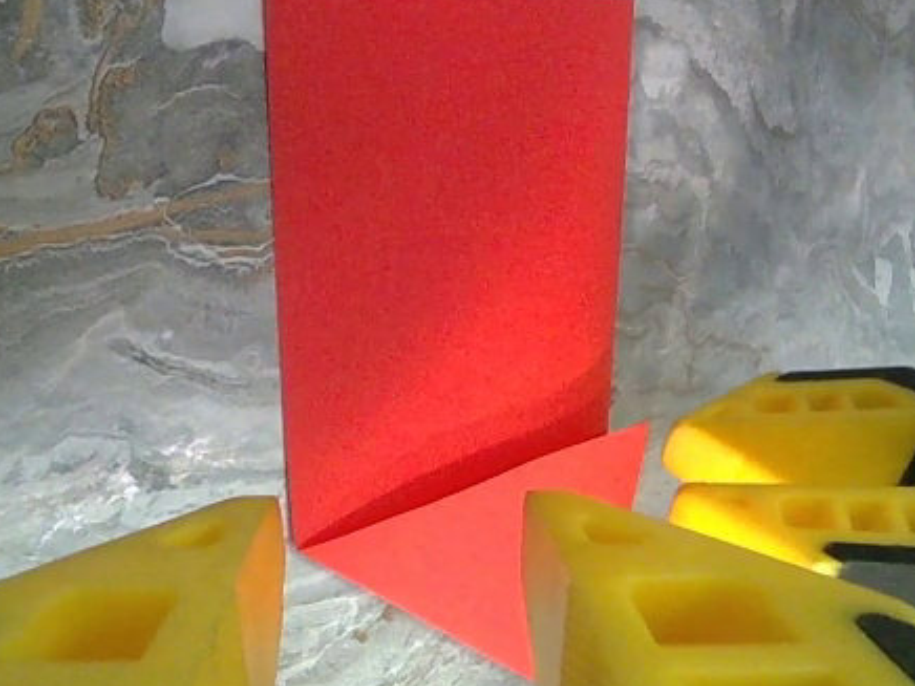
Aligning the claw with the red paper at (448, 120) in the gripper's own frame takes 0.010 m to the right and 0.021 m up.
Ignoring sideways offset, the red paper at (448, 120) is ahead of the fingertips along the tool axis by 0.086 m.
